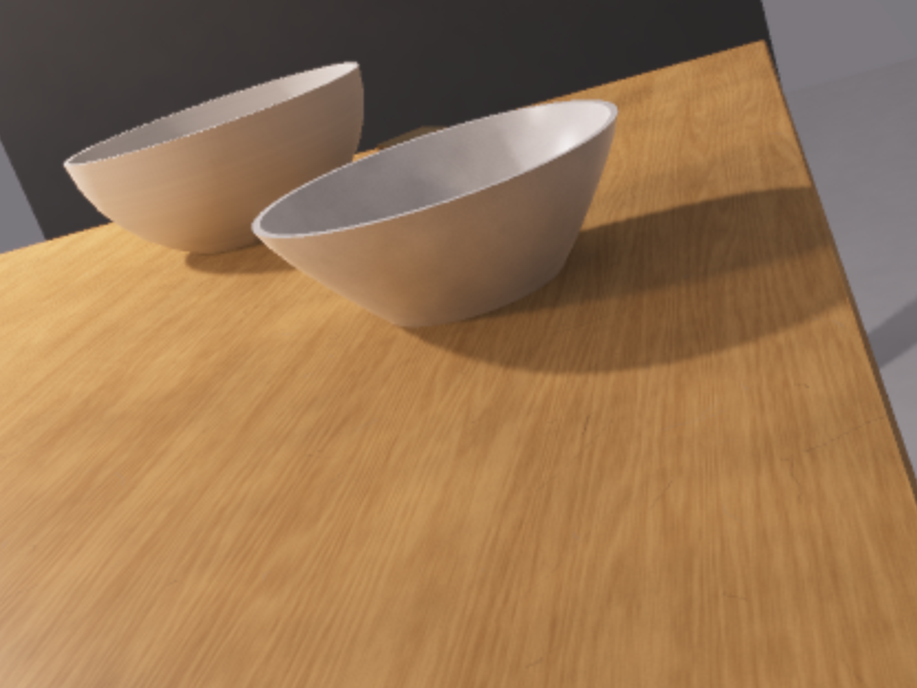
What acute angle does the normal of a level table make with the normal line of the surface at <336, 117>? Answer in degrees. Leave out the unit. 72
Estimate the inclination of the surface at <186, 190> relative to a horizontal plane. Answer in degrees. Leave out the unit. 68
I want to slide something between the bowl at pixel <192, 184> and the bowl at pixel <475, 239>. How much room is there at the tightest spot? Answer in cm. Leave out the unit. 14
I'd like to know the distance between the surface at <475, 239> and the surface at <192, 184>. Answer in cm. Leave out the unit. 30
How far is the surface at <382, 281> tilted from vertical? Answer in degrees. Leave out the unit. 36
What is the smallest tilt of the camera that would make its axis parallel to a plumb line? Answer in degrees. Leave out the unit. 71
